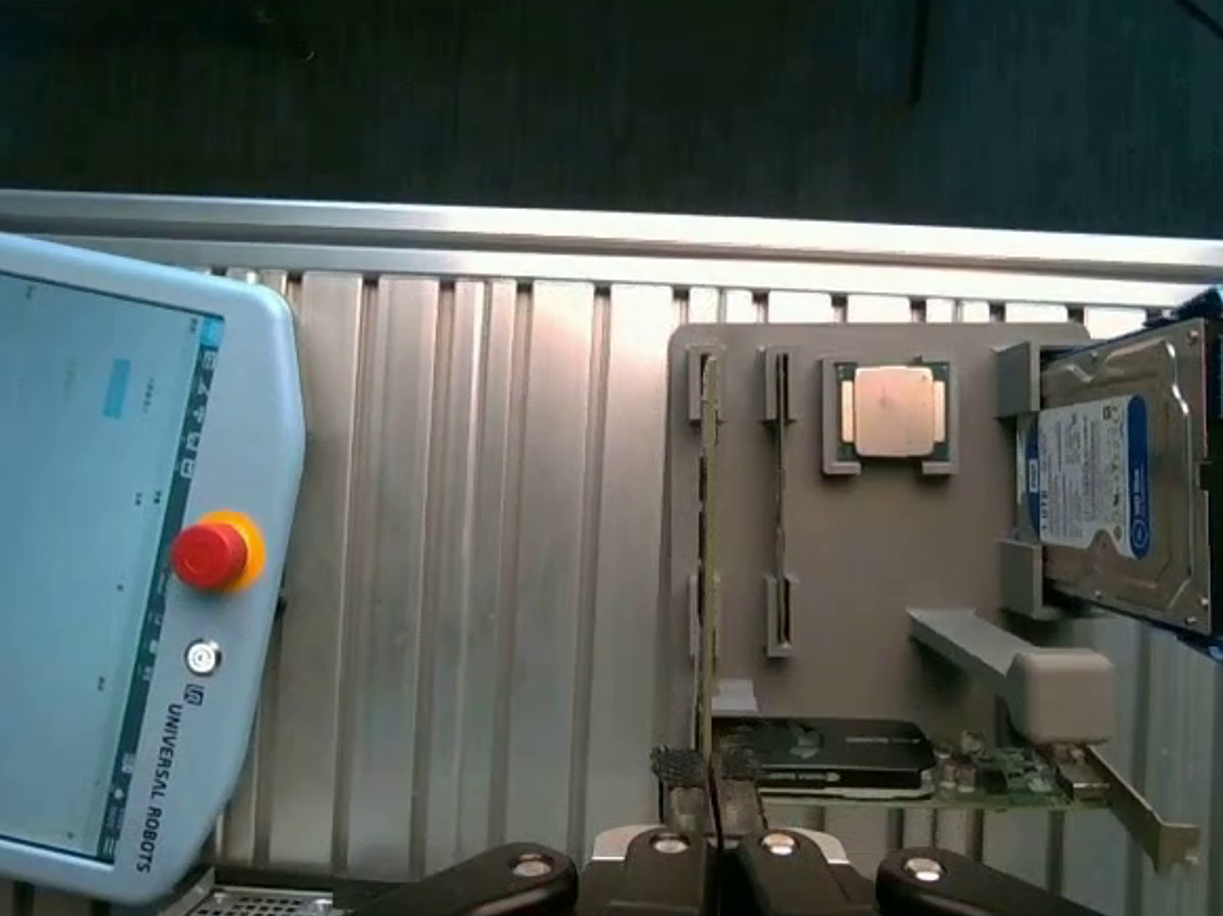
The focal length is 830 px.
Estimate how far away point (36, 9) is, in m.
1.269
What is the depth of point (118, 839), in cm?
38.3
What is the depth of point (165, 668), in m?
0.381
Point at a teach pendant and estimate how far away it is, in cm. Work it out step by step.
Pixel: (125, 571)
Opposite edges: (150, 264), (150, 902)
Span in the image = 902 - 264 = 638 px
Physical span ~ 29.5 cm
Depth = focal length * physical span / span in the image = 830 * 29.5 / 638 = 38.4 cm
